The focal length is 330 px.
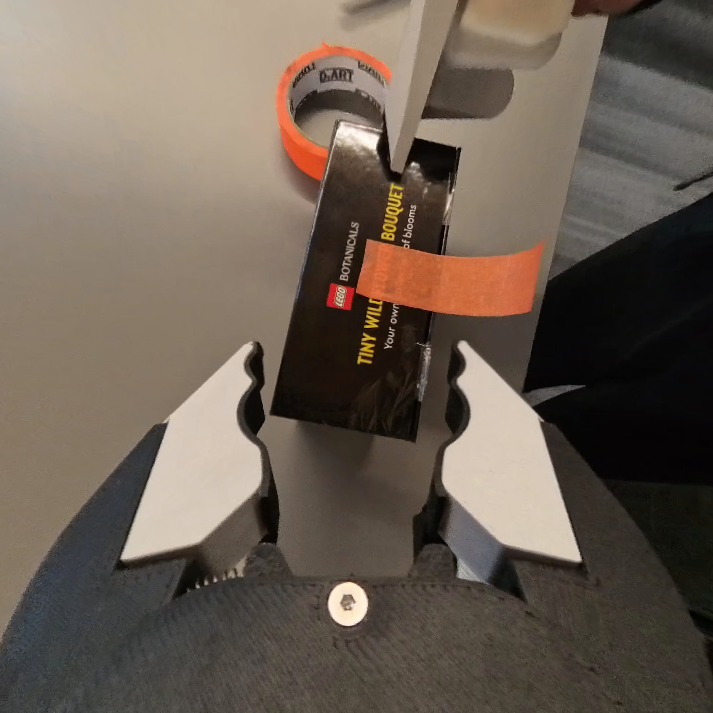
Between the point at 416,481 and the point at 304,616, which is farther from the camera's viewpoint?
the point at 416,481

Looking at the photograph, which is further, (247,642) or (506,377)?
(506,377)

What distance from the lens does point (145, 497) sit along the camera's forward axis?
0.228 feet

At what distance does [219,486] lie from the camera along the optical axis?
0.072 m

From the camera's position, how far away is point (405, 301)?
14.0cm

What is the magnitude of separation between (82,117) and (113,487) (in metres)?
0.331

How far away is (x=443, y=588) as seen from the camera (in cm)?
5.0

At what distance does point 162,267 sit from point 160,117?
0.408 ft

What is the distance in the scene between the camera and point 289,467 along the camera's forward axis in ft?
0.755

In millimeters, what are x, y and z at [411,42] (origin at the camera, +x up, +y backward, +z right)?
(116, -130, 20)

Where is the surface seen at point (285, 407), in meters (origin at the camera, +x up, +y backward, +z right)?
(-0.021, -0.130, -0.027)

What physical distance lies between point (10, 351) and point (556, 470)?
32.8 cm

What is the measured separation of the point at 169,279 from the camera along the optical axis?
250 mm

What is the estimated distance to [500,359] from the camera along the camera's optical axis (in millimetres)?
254

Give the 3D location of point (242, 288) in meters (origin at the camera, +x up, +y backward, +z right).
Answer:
(0.050, -0.252, -0.085)

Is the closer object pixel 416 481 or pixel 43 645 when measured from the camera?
pixel 43 645

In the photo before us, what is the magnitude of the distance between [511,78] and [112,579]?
0.245 metres

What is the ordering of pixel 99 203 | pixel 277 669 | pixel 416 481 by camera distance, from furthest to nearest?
pixel 99 203
pixel 416 481
pixel 277 669

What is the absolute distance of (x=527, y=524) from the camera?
6.3 cm

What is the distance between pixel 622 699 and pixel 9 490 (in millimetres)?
319

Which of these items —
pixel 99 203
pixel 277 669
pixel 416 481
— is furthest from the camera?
pixel 99 203

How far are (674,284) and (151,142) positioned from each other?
1.410ft

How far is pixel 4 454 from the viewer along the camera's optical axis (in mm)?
221
